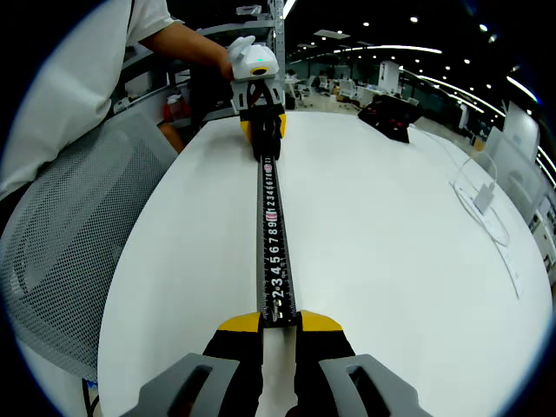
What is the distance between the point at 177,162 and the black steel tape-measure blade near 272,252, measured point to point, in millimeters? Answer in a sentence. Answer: The vector from the point at 177,162 to the black steel tape-measure blade near 272,252 has a length of 290 mm.
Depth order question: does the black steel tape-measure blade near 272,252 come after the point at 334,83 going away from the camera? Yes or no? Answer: no
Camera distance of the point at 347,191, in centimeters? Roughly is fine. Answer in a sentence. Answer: The distance from the camera to the point at 347,191 is 23 cm.
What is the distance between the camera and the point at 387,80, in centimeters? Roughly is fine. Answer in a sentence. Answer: In this image, the depth of the point at 387,80 is roughly 333 cm.
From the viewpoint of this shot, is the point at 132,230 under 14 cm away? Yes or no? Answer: no
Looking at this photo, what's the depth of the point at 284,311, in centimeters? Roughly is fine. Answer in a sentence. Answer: The point at 284,311 lies at roughly 12 cm from the camera.
